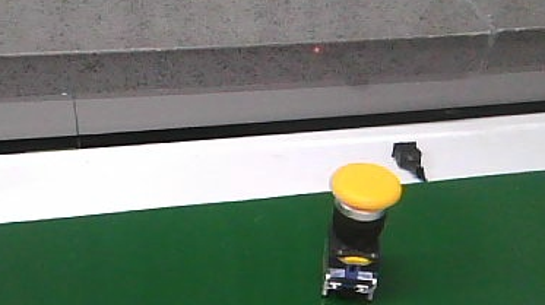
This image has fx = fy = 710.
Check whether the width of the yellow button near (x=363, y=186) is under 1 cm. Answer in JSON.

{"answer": false}

